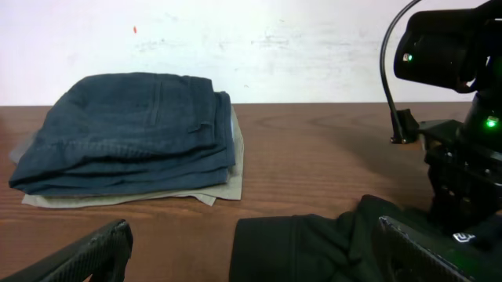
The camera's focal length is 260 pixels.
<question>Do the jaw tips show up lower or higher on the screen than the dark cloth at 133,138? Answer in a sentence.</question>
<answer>In the photo, the jaw tips appear lower than the dark cloth at 133,138.</answer>
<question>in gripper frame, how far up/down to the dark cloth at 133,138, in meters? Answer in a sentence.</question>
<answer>In the end effector's frame, the vertical correction needed to align with the dark cloth at 133,138 is 0.068m down.</answer>
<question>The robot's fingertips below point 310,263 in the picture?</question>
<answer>No.</answer>
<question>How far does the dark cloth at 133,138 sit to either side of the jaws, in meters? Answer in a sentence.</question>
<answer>Centering the tool tip on the dark cloth at 133,138 calls for a sideways translation of 0.153m to the left.</answer>
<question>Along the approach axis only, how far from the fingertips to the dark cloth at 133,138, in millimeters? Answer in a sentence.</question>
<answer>Moving straight along its axis, the tool tip reaches the level of the dark cloth at 133,138 after 224mm.</answer>
